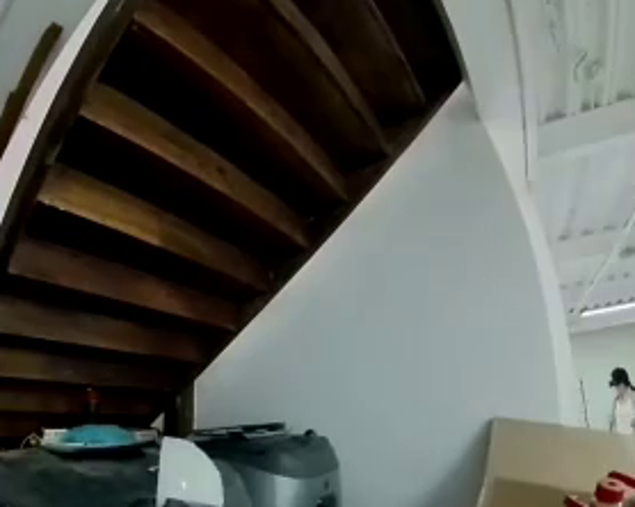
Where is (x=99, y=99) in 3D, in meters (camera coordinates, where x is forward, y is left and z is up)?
(0.792, 0.535, 0.451)

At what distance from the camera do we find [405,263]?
1.53m

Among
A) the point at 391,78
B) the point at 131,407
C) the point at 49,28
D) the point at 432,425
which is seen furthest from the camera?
the point at 131,407

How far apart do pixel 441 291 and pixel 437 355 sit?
9.73 inches

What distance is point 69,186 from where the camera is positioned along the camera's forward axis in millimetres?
844

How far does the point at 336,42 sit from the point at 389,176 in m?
0.62

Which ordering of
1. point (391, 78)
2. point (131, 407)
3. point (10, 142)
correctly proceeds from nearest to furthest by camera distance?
1. point (10, 142)
2. point (391, 78)
3. point (131, 407)

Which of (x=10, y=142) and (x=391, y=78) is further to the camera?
(x=391, y=78)

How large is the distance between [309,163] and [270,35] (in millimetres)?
478

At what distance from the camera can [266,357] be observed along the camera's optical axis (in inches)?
63.70

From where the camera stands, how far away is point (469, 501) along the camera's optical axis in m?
1.14

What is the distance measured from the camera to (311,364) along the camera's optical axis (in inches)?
60.31

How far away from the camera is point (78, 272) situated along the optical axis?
998 millimetres

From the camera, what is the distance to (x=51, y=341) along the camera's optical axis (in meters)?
1.02

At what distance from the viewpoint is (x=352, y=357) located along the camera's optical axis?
1481mm

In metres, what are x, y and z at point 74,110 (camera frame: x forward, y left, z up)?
(0.711, 0.559, 0.397)

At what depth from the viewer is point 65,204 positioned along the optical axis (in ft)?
2.69

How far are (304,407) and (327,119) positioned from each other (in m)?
1.19

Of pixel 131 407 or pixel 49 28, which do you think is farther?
pixel 131 407

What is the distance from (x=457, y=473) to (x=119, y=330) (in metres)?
1.50

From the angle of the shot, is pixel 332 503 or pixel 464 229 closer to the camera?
pixel 332 503

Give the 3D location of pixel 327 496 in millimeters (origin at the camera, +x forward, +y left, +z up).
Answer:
(1012, -93, -784)

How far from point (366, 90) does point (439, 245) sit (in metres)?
0.68
